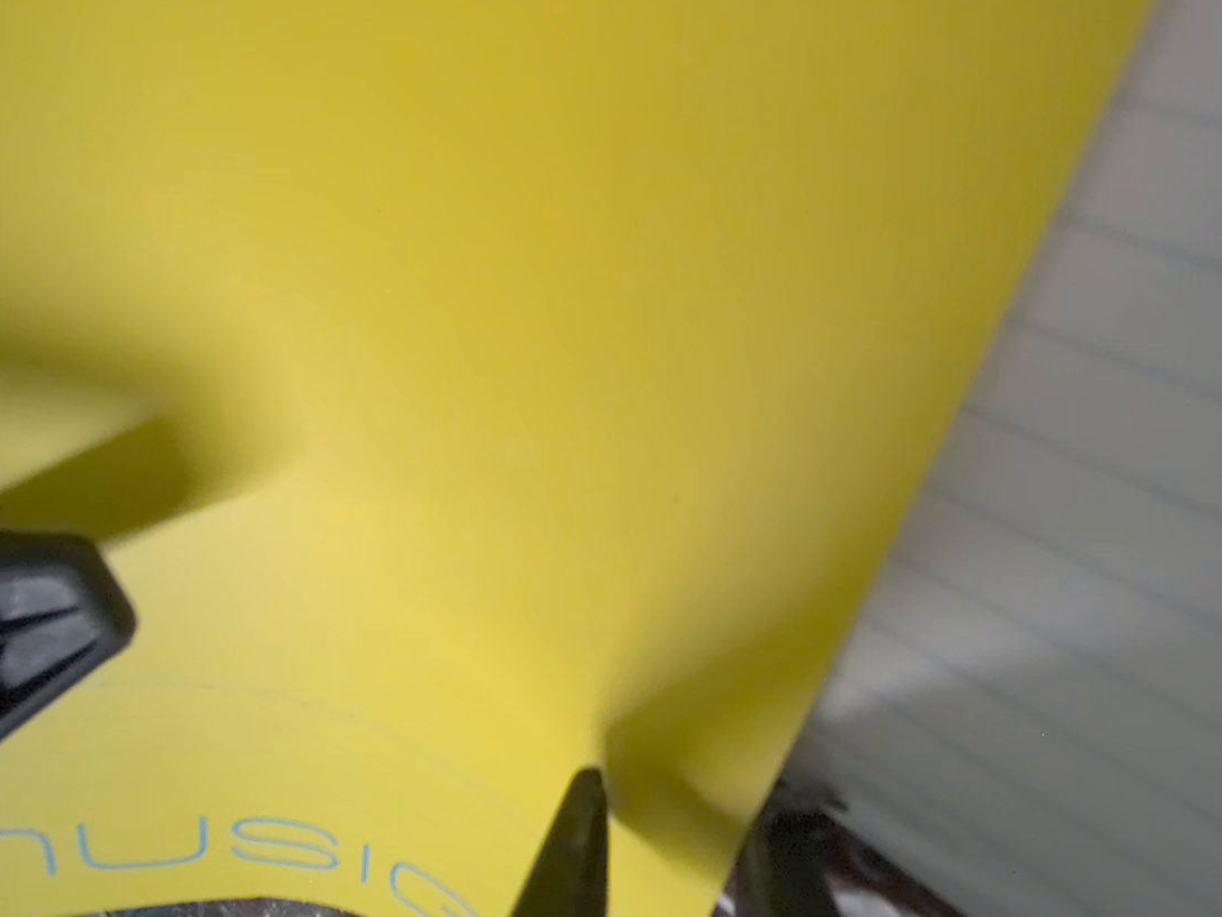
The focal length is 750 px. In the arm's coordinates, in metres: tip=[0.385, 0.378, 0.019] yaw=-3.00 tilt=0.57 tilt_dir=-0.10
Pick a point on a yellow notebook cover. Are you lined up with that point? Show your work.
Yellow notebook cover: at (422, 239)
Going straight down, the gripper lands at: (670, 807)
Gap right in the picture ≈ -0.016 m
Gap up in the picture ≈ 0.068 m
Picture right, in the arm's axes = (cos(yaw), sin(yaw)) = (cos(-3.00), sin(-3.00)) = (-0.990, -0.141)
Picture up, in the arm's axes = (-sin(yaw), cos(yaw)) = (0.141, -0.990)
Move = gap right × picture right + gap up × picture up = -0.016 × (-0.990, -0.141) + 0.068 × (0.141, -0.990) = (0.025, -0.065) m
Goal = tip + move = (0.385, 0.378) + (0.025, -0.065) = (0.410, 0.313) m
Distance to move = √(0.025² + (-0.065)²) = 0.070 m
Lined up (within 0.02 m)? 0.070 ≥ 0.02, so no
